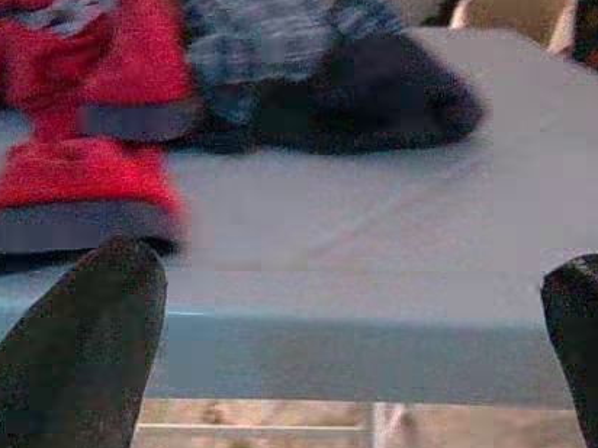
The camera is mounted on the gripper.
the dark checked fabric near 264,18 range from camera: 34.4 cm
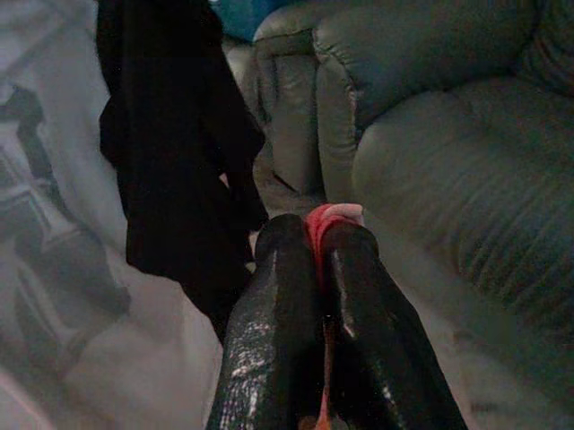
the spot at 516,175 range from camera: 52.5 cm
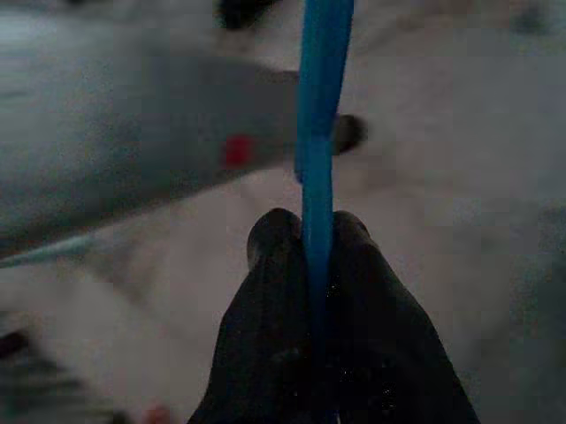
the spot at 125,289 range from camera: 84.7 cm
